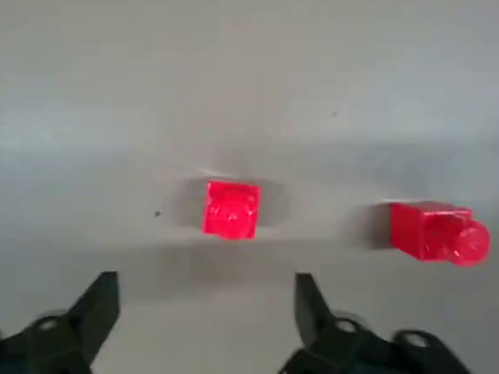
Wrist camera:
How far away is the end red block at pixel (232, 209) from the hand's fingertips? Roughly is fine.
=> 0.05 m.
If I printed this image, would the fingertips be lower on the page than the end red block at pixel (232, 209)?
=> Yes.
